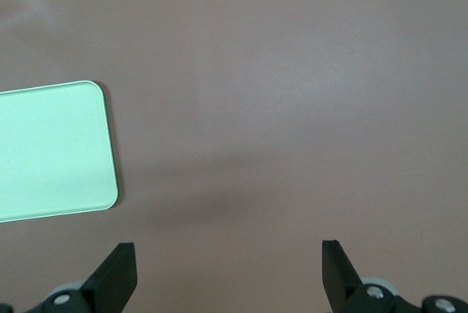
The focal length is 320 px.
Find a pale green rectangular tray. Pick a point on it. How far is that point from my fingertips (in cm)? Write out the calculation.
Where the fingertips would meet: pixel (229, 246), depth ≈ 16.4 cm
Pale green rectangular tray: pixel (50, 168), depth ≈ 65.0 cm
Ahead = object depth - fingertip depth = 65.0 - 16.4 = 48.6 cm
Right of the fingertips ≈ -40.3 cm
Down from the fingertips ≈ 1.8 cm
Distance = sqrt(ahead^2 + right^2 + down^2) = sqrt(48.6^2 + (-40.3)^2 + 1.8^2) = 63.2 cm
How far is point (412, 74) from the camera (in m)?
0.62
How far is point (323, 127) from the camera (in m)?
0.63
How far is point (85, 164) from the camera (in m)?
0.65
